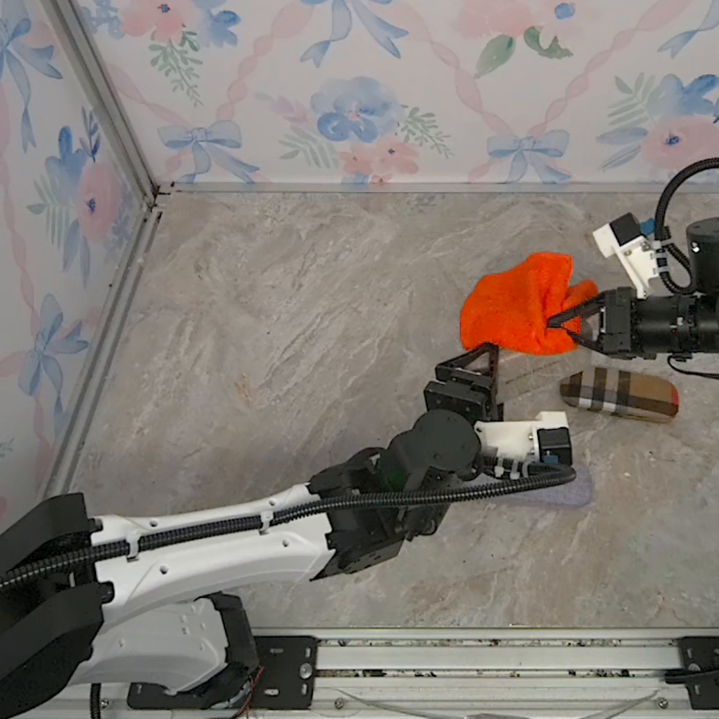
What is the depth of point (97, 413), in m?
0.97
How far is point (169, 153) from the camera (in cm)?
121.0
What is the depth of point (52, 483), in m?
0.94
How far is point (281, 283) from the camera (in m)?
1.11
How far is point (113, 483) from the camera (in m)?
0.90
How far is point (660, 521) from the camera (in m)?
0.87
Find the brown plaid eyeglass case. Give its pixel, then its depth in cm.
(627, 393), 94.0 cm
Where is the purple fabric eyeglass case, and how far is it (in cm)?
(577, 494), 85.4 cm
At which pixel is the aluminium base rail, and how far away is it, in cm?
(510, 700), 74.5 cm
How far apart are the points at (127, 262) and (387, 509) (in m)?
0.80
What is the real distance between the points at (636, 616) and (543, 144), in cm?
74.2
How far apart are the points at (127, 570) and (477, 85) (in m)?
0.86
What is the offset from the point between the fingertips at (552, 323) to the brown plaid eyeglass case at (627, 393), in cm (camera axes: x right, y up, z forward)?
13.7, -11.6, 19.8
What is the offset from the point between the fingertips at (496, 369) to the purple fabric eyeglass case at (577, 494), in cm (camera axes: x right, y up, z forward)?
11.0, -17.2, 9.4
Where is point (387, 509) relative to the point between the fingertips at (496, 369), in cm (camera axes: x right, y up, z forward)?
-10.9, -9.4, -16.9
